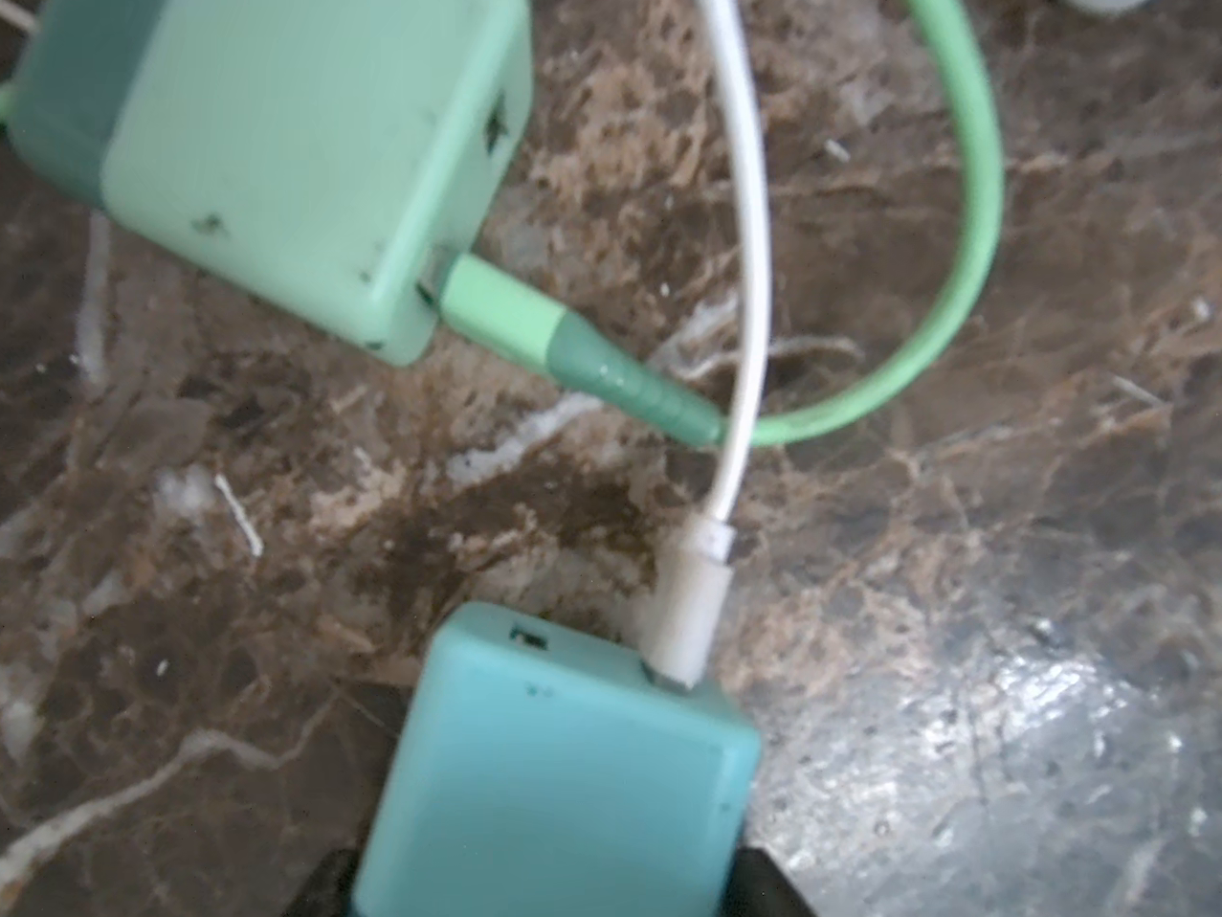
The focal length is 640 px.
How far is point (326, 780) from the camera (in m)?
0.099
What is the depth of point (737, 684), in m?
0.096
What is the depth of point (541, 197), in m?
0.092
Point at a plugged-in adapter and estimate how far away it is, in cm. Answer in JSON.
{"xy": [277, 99], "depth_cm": 6.8}
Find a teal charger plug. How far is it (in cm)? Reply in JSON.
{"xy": [569, 780], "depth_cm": 7.2}
